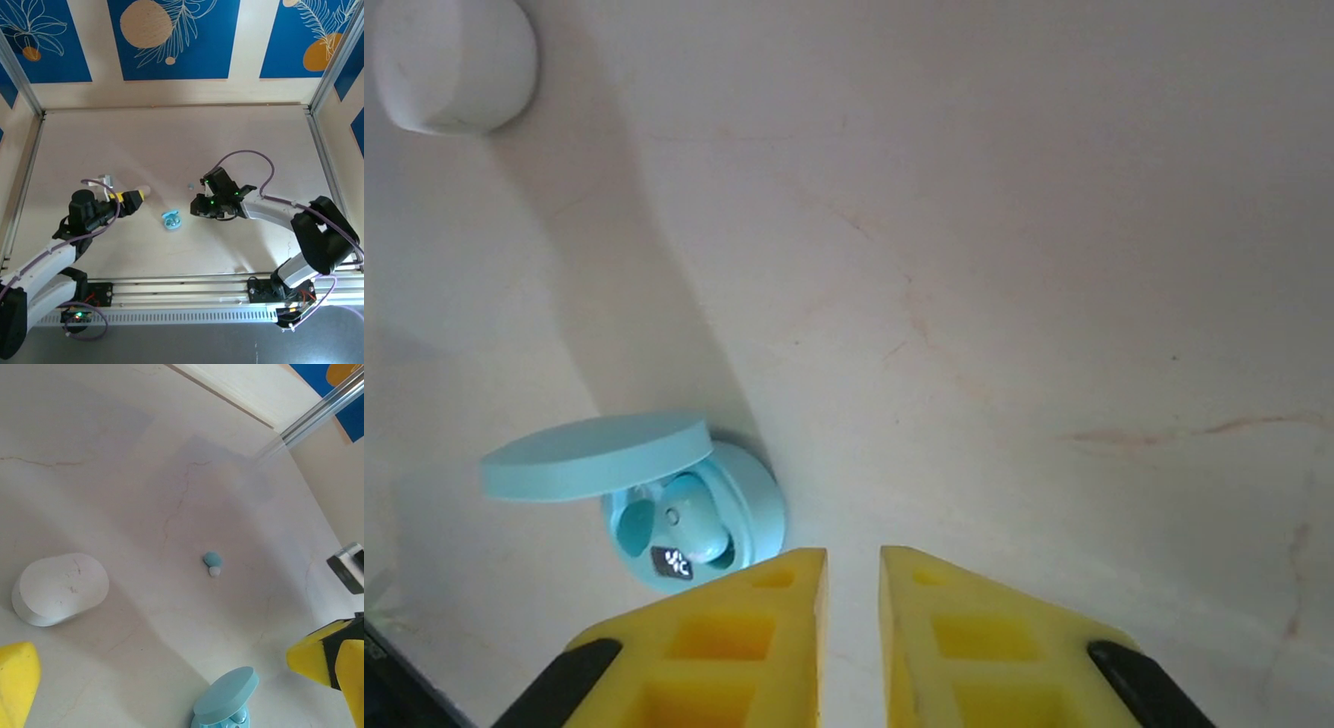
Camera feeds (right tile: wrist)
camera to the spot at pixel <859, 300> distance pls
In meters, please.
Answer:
0.132
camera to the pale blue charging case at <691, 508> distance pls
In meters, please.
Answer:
0.140
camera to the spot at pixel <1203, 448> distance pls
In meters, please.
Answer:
0.099
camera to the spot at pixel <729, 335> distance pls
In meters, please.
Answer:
0.155
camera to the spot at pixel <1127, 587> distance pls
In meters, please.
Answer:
0.109
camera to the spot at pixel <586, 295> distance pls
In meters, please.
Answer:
0.187
